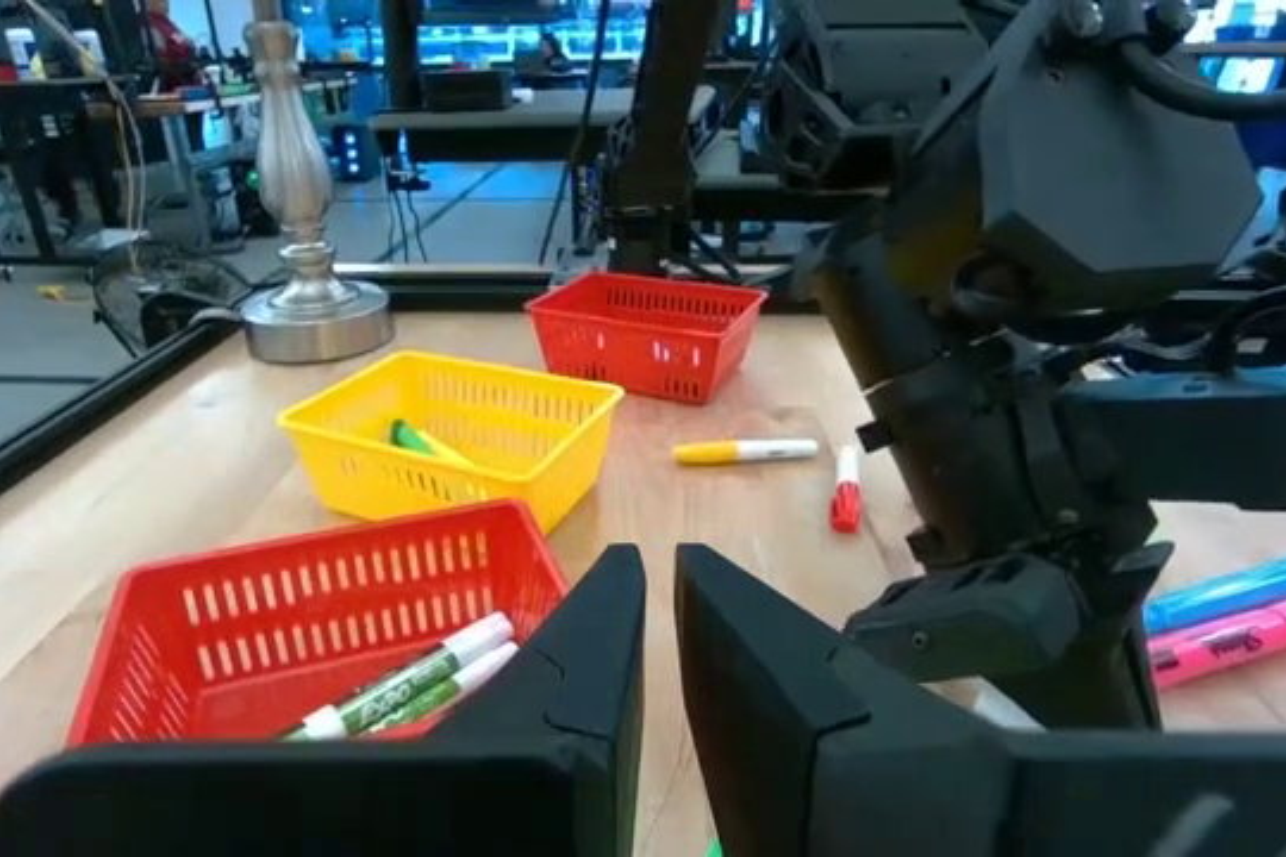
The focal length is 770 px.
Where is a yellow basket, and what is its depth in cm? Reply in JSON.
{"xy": [525, 420], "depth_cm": 45.6}
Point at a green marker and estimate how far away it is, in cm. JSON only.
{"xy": [344, 717], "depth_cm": 27.4}
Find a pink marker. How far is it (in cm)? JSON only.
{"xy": [1201, 651], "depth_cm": 29.7}
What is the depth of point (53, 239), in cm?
358.0
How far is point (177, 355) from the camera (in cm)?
62.6
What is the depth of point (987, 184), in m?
0.176
